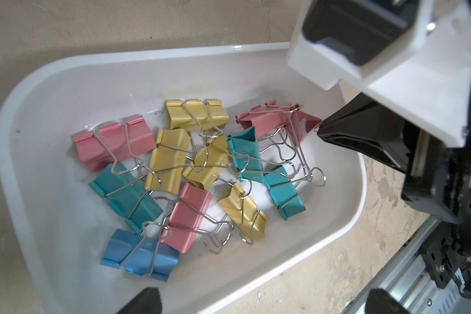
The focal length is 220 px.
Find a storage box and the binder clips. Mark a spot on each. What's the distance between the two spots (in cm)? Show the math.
Storage box: at (0, 143), depth ≈ 10.7 cm
Binder clips: at (177, 171), depth ≈ 18.6 cm
Gap across the image ≈ 5.5 cm
Depth gap = 18.6 - 10.7 = 7.9 cm
Distance = sqrt(gap across the image^2 + depth gap^2) = sqrt(5.5^2 + 7.9^2) = 9.6 cm
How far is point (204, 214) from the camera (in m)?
0.19
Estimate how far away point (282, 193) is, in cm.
23.5
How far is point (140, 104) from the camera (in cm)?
18.4
